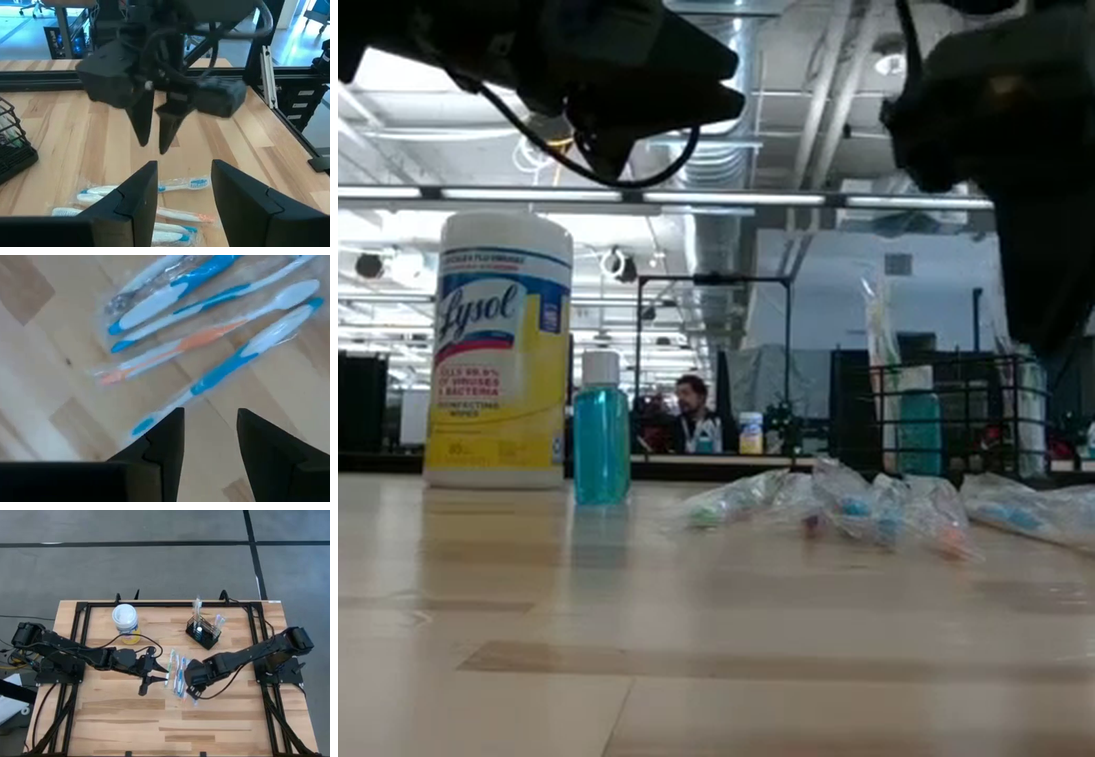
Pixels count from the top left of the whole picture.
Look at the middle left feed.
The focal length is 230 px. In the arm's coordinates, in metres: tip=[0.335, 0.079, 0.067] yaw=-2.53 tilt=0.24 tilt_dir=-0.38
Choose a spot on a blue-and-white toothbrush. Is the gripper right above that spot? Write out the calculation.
Blue-and-white toothbrush: at (237, 357)
Where the gripper would land: (215, 386)
Offset right in the image ≈ 0.017 m
Offset up in the image ≈ 0.024 m
Image right, in the arm's axes = (cos(yaw), sin(yaw)) = (cos(-2.53), sin(-2.53)) = (-0.819, -0.574)
Image up, in the arm's axes = (-sin(yaw), cos(yaw)) = (0.574, -0.819)
Move = offset right * image right + offset up * image up = 0.017 * (-0.819, -0.574) + 0.024 * (0.574, -0.819) = (0.000, -0.029) m
Target = tip + move = (0.335, 0.079) + (0.000, -0.029) = (0.335, 0.050) m
Distance to move = sqrt(0.000^2 + (-0.029)^2) = 0.029 m
Lined up (within 0.02 m)? 0.029 >= 0.02, so no
